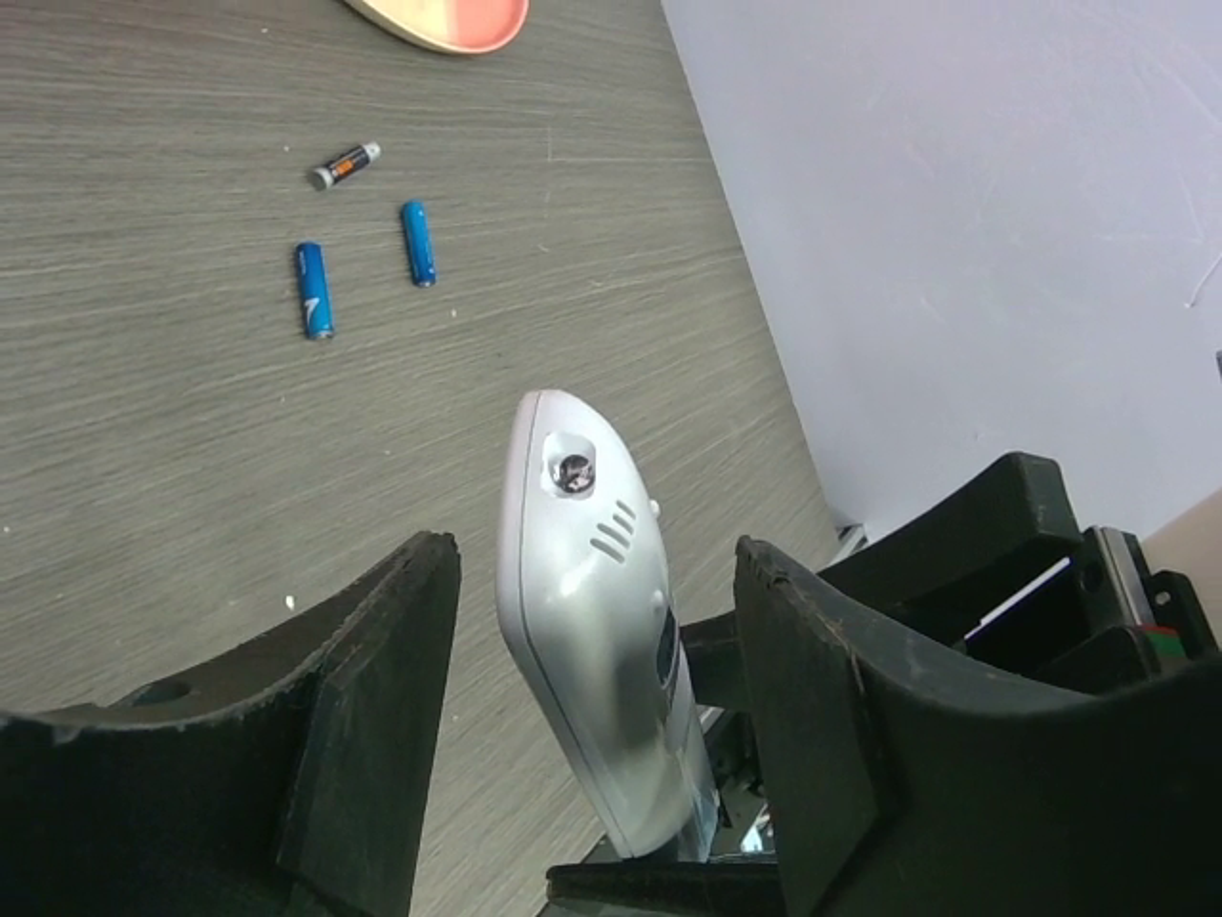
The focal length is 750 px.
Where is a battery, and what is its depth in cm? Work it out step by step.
Pixel: (312, 276)
Edges: (308, 244), (320, 339)
Size in pixels = √((320 - 308)² + (339 - 244)²) = 96 px
Actual size ≈ 4.3 cm
Depth = focal length · actual size / size in pixels = 750 · 4.3 / 96 = 33.6 cm
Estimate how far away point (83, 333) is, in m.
0.259
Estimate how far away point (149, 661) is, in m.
0.255
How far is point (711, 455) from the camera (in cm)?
56.8
